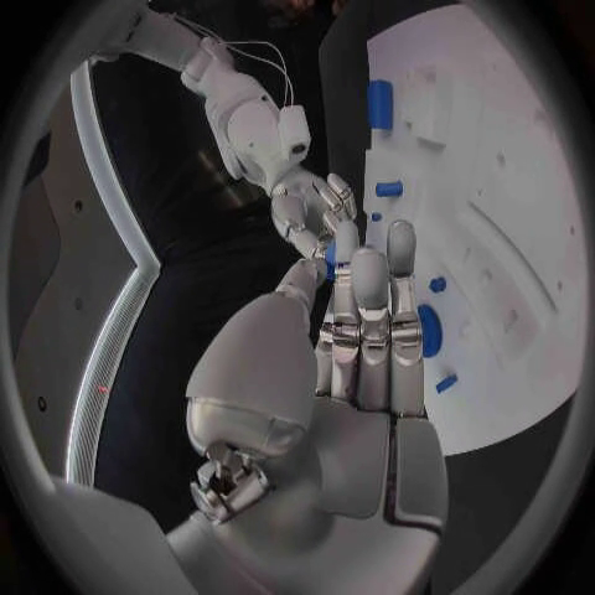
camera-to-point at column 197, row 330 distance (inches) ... 34.3
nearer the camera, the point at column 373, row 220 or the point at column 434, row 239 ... point at column 434, row 239
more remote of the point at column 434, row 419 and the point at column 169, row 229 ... point at column 169, row 229
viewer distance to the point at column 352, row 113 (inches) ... 11.2
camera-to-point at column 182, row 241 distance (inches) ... 49.6
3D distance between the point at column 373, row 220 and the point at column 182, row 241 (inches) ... 62.1
